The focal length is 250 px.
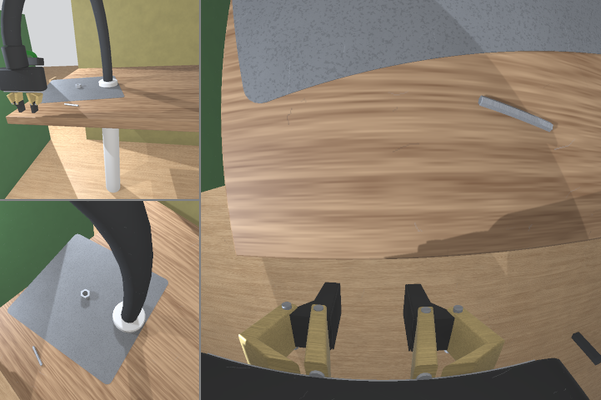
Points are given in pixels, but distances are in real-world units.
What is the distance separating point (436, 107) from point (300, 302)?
3.166 feet

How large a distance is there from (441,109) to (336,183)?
76 mm

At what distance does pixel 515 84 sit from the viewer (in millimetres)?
142

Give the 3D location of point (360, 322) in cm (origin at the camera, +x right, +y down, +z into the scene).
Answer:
(-15.2, 49.2, 92.0)

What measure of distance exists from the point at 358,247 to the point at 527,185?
0.389 feet

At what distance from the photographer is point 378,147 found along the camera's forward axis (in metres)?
0.142

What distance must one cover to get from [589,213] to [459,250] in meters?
0.119

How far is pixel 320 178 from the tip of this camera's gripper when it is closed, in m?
0.076

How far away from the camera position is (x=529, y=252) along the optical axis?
0.931 m

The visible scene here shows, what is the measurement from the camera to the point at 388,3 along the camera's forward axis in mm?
123

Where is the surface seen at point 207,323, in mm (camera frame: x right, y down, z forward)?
(-929, 624, 869)

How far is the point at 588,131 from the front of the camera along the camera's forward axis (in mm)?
153

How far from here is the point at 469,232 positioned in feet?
0.518

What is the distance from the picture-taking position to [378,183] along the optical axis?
0.479 feet

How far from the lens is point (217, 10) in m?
0.445

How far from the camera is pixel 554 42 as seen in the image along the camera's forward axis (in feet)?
0.450

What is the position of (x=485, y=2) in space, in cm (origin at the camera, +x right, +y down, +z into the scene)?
(6.2, -13.2, 12.8)

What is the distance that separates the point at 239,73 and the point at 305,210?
0.330 feet

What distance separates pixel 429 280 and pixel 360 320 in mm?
319
